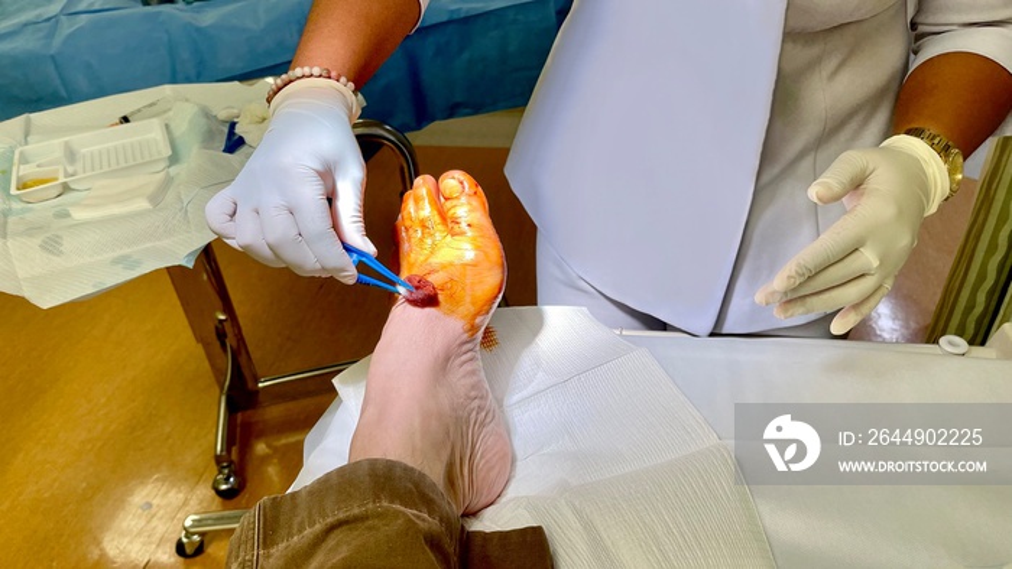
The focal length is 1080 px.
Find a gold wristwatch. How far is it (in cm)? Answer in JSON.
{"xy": [944, 155], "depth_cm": 76.9}
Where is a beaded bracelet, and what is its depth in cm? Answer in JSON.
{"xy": [307, 74], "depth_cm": 82.8}
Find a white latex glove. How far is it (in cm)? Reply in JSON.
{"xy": [299, 185], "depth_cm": 77.0}
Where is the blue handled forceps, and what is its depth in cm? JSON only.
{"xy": [379, 269], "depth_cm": 81.4}
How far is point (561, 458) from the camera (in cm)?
79.5
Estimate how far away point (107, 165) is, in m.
1.103
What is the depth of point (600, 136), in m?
0.867
